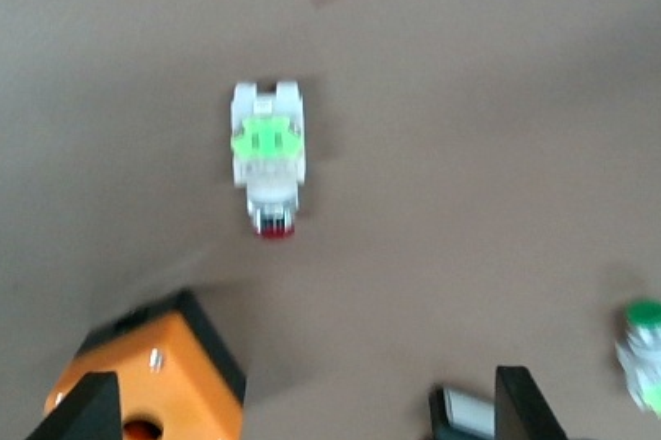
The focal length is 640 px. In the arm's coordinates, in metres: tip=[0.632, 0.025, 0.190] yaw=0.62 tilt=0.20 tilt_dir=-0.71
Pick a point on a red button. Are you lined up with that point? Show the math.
Red button: pixel (269, 156)
Going straight down, the gripper lands at: (315, 152)
Offset right in the picture: about -0.023 m
Offset up in the picture: about 0.007 m
Picture right, in the arm's axes = (cos(yaw), sin(yaw)) = (cos(0.62), sin(0.62)) = (0.814, 0.581)
Picture up, in the arm's axes = (-sin(yaw), cos(yaw)) = (-0.581, 0.814)
Move = offset right * picture right + offset up * picture up = -0.023 * (0.814, 0.581) + 0.007 * (-0.581, 0.814) = (-0.023, -0.008) m
Target = tip + move = (0.632, 0.025) + (-0.023, -0.008) = (0.609, 0.017) m
Distance to move = sqrt((-0.023)^2 + (-0.008)^2) = 0.024 m
Lined up (within 0.02 m)? 0.024 >= 0.02, so no
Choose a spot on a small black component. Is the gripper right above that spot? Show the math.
Small black component: pixel (465, 431)
Going straight down, the gripper lands at: (315, 152)
Offset right in the picture: about 0.084 m
Offset up in the picture: about -0.168 m
Picture right, in the arm's axes = (cos(yaw), sin(yaw)) = (cos(0.62), sin(0.62)) = (0.814, 0.581)
Picture up, in the arm's axes = (-sin(yaw), cos(yaw)) = (-0.581, 0.814)
Move = offset right * picture right + offset up * picture up = 0.084 * (0.814, 0.581) + (-0.168) * (-0.581, 0.814) = (0.166, -0.088) m
Target = tip + move = (0.632, 0.025) + (0.166, -0.088) = (0.798, -0.063) m
Distance to move = sqrt(0.166^2 + (-0.088)^2) = 0.188 m
Lined up (within 0.02 m)? 0.188 >= 0.02, so no
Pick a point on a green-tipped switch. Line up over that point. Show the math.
Green-tipped switch: pixel (655, 355)
Going straight down, the gripper lands at: (315, 152)
Offset right in the picture: about 0.200 m
Offset up in the picture: about -0.129 m
Picture right, in the arm's axes = (cos(yaw), sin(yaw)) = (cos(0.62), sin(0.62)) = (0.814, 0.581)
Picture up, in the arm's axes = (-sin(yaw), cos(yaw)) = (-0.581, 0.814)
Move = offset right * picture right + offset up * picture up = 0.200 * (0.814, 0.581) + (-0.129) * (-0.581, 0.814) = (0.238, 0.011) m
Target = tip + move = (0.632, 0.025) + (0.238, 0.011) = (0.870, 0.036) m
Distance to move = sqrt(0.238^2 + 0.011^2) = 0.238 m
Lined up before the move (within 0.02 m)? 0.238 >= 0.02, so no
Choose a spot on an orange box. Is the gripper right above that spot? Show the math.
Orange box: pixel (146, 396)
Going straight down, the gripper lands at: (315, 152)
Offset right in the picture: about -0.089 m
Offset up in the picture: about -0.107 m
Picture right, in the arm's axes = (cos(yaw), sin(yaw)) = (cos(0.62), sin(0.62)) = (0.814, 0.581)
Picture up, in the arm's axes = (-sin(yaw), cos(yaw)) = (-0.581, 0.814)
Move = offset right * picture right + offset up * picture up = -0.089 * (0.814, 0.581) + (-0.107) * (-0.581, 0.814) = (-0.010, -0.139) m
Target = tip + move = (0.632, 0.025) + (-0.010, -0.139) = (0.622, -0.114) m
Distance to move = sqrt((-0.010)^2 + (-0.139)^2) = 0.139 m
Lined up (within 0.02 m)? 0.139 >= 0.02, so no
